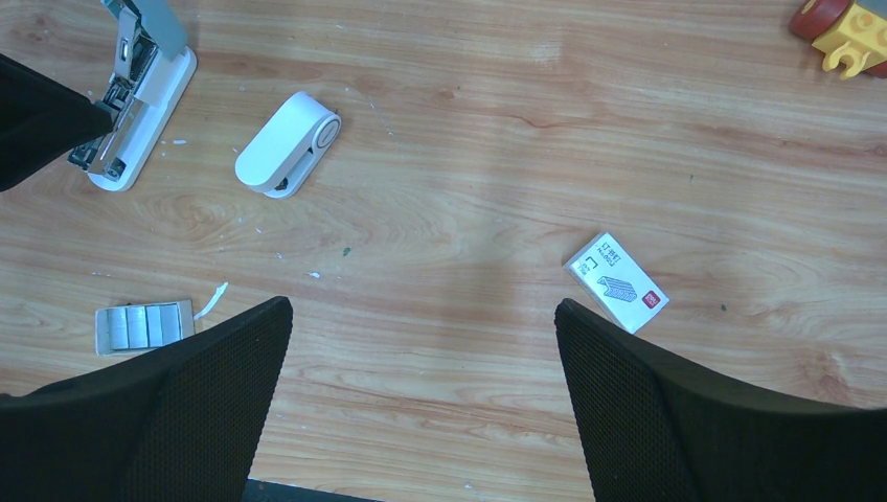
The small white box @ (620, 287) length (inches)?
2.2 in.
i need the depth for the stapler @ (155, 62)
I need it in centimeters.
26.4 cm.
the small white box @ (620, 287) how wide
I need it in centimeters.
3.1 cm.
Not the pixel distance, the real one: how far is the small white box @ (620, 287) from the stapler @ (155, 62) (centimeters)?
30.4 cm.
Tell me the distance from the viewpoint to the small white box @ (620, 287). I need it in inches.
10.2 in.
